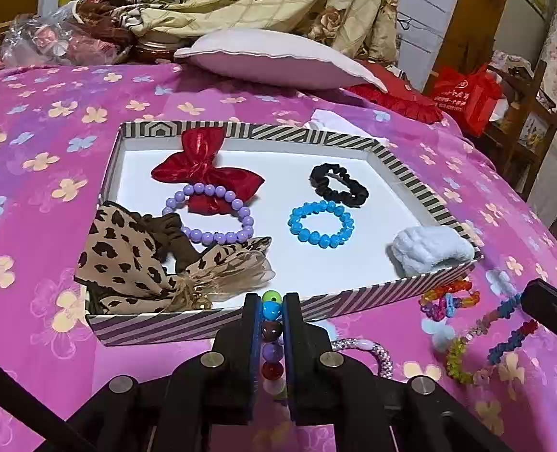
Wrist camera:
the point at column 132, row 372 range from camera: 13.9 cm
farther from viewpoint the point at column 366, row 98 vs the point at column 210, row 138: the point at column 366, row 98
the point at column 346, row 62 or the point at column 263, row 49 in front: the point at column 263, row 49
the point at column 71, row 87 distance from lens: 40.8 cm
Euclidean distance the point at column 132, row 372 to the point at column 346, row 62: 60.8 cm
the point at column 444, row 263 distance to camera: 23.3 cm
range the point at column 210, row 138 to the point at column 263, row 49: 28.5 cm
